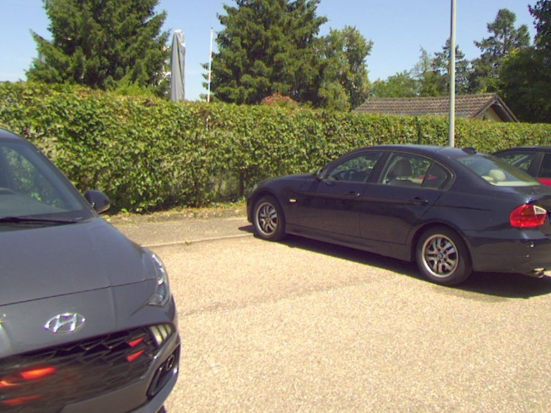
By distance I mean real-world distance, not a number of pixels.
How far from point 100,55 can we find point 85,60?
2065mm

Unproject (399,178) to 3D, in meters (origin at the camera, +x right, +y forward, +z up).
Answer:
(1.46, 7.57, 0.33)

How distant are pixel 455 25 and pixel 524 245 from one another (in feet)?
28.3

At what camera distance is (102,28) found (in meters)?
30.1

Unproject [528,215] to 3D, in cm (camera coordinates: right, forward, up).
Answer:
(246, 627, -8)

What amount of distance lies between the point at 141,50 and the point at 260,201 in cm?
2406

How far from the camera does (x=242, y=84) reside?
101 ft

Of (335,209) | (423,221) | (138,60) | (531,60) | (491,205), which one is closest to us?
(491,205)

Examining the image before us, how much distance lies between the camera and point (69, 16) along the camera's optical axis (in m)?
30.1

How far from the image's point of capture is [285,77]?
3008 centimetres

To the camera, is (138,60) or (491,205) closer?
(491,205)

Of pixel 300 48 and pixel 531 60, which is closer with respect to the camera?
pixel 300 48

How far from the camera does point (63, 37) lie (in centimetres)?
3213

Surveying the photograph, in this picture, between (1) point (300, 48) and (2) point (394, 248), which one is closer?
(2) point (394, 248)

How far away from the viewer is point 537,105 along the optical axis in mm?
35487

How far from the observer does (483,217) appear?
649 centimetres

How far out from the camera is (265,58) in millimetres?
30828

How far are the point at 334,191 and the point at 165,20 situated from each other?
2658 cm

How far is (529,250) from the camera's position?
630 centimetres

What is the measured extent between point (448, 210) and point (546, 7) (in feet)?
111

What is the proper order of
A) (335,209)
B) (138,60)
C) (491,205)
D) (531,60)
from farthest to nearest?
(531,60)
(138,60)
(335,209)
(491,205)

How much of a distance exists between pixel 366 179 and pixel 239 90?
22.6 metres

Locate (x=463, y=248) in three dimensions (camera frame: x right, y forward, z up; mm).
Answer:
(1939, 6680, -409)
